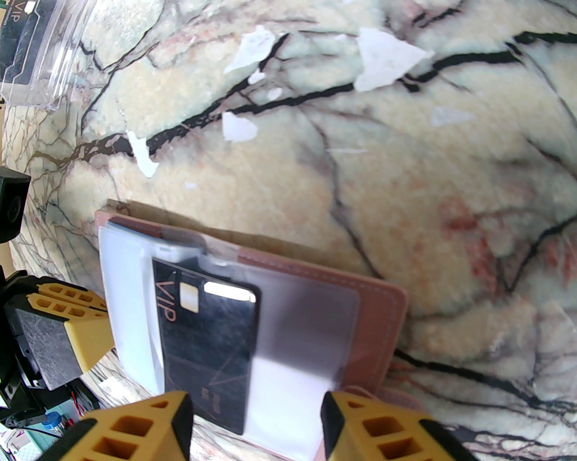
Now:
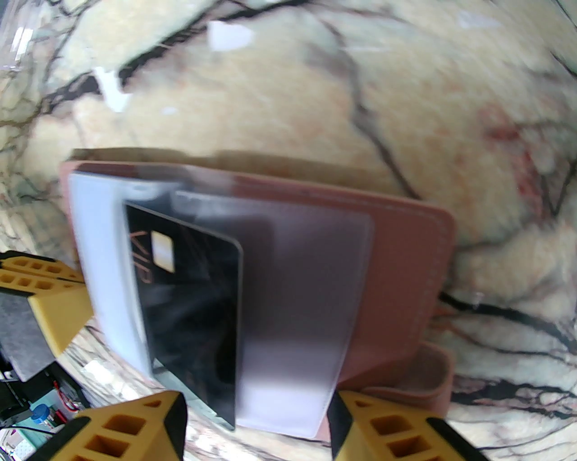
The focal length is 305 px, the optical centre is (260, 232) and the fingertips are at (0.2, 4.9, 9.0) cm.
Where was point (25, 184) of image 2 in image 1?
[61, 216]
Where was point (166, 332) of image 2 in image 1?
[183, 361]
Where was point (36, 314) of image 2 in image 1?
[70, 336]
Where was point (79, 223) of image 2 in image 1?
[107, 268]
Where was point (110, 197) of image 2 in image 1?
[140, 253]
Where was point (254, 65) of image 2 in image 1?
[257, 158]
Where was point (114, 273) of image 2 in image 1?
[140, 310]
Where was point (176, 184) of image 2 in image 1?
[196, 250]
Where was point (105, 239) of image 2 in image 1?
[134, 283]
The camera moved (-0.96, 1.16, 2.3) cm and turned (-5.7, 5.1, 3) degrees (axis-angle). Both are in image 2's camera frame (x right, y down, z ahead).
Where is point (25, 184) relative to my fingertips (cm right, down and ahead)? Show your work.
Match in image 1: (61, 216)
Lens distortion: too large to triangulate
Depth by eye ≈ 16.7 cm
Right of the camera ≈ -17.2 cm
Down from the camera ≈ -3.5 cm
From the fingertips = (right, down, depth) - fingertips = (-17.2, -3.5, 16.7) - (0.2, 4.9, 9.0) = (-17.4, -8.4, 7.7) cm
If I closed now, would that point be between the fingertips? no
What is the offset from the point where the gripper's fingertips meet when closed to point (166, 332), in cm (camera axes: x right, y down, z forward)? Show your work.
Match in image 1: (183, 361)
Lens distortion: small
Corrected for the turn = (183, 361) rotated by (5.7, -5.1, -3) degrees = (163, 334)
Shift in x = 163 - 166 = -3 px, too small to triangulate
Depth by eye ≈ 10.1 cm
Right of the camera ≈ -3.4 cm
Down from the camera ≈ 3.6 cm
From the fingertips = (right, down, depth) - fingertips = (-3.4, 3.6, 10.1) - (0.2, 4.9, 9.0) = (-3.6, -1.3, 1.1) cm
If I closed now, would that point be between the fingertips? no
